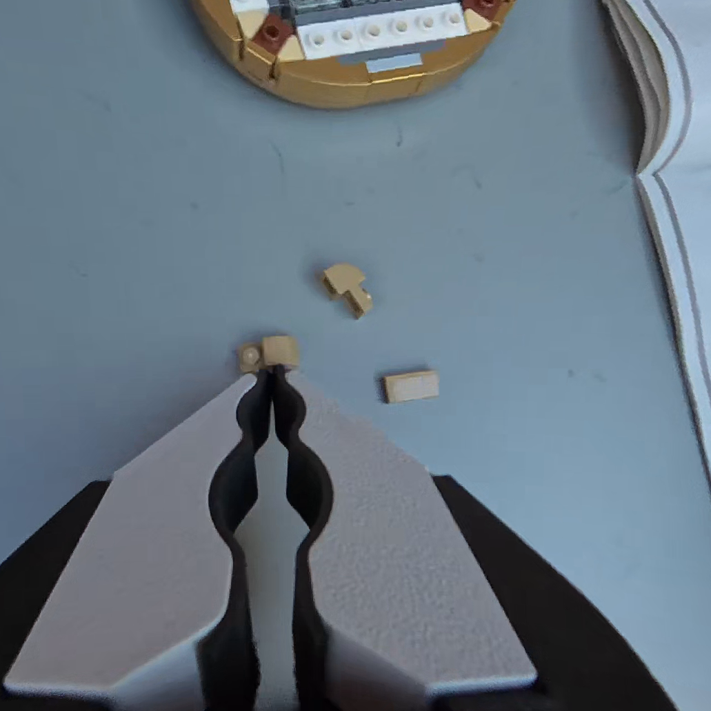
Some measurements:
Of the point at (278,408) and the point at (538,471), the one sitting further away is the point at (538,471).
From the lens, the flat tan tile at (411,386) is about 6 inches away.
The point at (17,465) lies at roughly 5 inches from the camera.
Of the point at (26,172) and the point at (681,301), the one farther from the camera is the point at (681,301).
